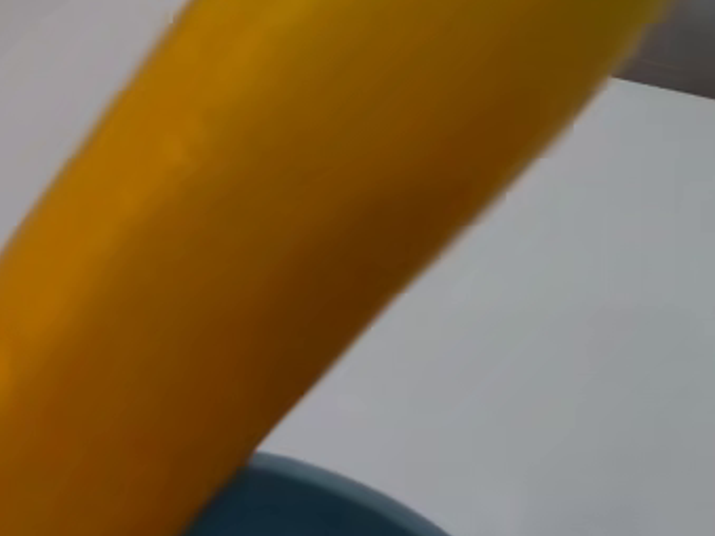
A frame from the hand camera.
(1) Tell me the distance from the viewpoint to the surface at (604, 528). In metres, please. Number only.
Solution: 0.345
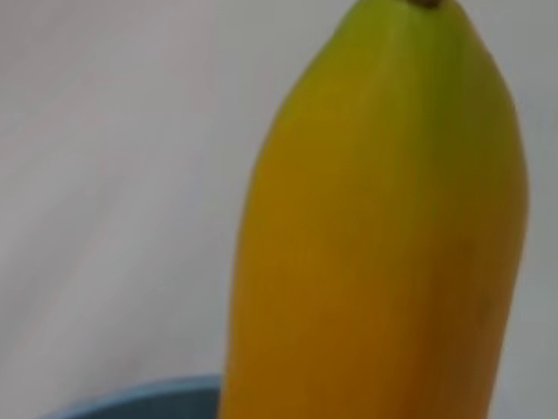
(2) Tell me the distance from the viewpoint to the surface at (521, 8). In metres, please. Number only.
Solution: 0.345
